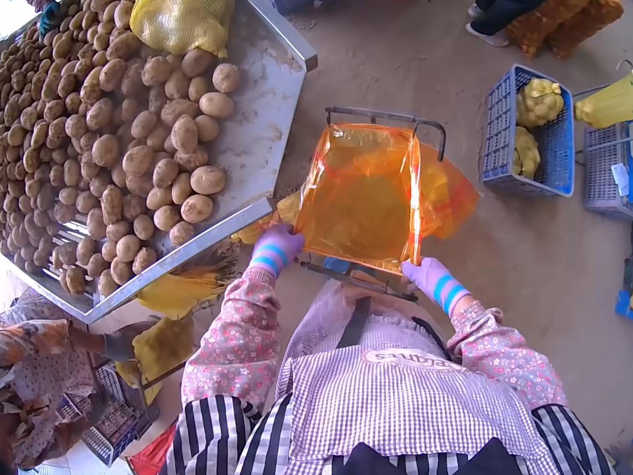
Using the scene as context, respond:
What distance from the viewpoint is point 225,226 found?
1.539ft

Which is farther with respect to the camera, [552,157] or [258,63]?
[552,157]

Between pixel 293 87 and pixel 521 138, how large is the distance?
105.1 centimetres

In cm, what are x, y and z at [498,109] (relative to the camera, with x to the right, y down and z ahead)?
(75.8, -56.2, 97.0)

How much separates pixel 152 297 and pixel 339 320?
0.53 meters

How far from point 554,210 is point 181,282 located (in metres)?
1.66

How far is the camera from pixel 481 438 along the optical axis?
6.35 inches

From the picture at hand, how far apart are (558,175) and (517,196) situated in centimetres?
23.8

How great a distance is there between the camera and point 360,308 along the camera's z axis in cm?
54.2

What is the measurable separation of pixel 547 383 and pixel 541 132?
1300 millimetres

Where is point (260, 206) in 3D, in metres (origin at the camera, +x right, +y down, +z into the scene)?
(-0.092, -0.051, 0.468)

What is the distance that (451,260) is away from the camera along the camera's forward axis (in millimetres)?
1173

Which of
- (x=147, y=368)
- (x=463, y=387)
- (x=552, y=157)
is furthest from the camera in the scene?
(x=552, y=157)

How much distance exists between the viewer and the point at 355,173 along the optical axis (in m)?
0.60

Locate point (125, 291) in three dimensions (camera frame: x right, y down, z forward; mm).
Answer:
(-395, 104, 494)

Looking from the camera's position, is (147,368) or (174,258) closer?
(174,258)

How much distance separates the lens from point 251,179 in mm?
515

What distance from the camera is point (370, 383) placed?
0.24m

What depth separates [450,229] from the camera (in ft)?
2.26

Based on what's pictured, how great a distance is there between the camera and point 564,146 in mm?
861

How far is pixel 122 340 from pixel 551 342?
6.544 feet

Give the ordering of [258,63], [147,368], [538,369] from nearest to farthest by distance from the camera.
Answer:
[538,369]
[258,63]
[147,368]

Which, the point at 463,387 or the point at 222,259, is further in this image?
the point at 222,259
